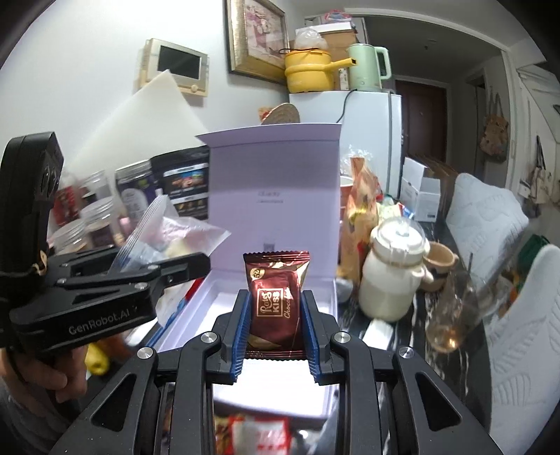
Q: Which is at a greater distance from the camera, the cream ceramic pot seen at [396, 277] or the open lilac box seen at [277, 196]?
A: The open lilac box sits farther back.
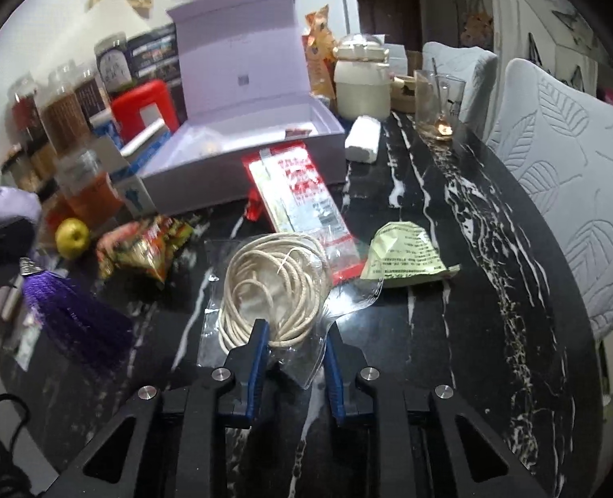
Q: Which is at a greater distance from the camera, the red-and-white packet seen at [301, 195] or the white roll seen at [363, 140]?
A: The white roll sits farther back.
